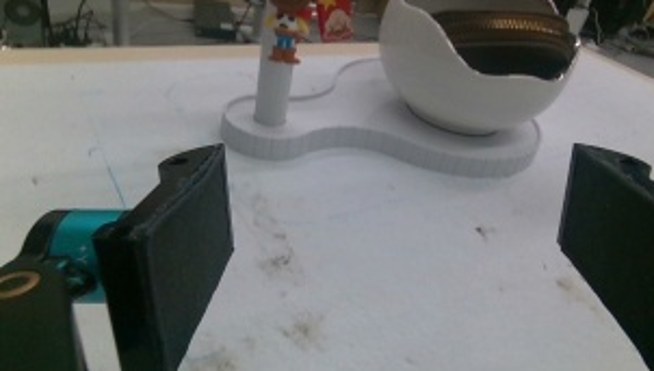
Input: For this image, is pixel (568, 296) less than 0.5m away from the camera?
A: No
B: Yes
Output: B
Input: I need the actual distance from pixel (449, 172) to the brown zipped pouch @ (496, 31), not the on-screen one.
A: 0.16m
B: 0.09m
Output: B
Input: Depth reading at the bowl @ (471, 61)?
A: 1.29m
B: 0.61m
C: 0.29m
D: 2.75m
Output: C
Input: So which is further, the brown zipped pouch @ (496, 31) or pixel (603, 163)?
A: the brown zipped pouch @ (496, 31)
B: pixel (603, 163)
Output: A
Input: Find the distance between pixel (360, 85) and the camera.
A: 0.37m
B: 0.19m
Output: A
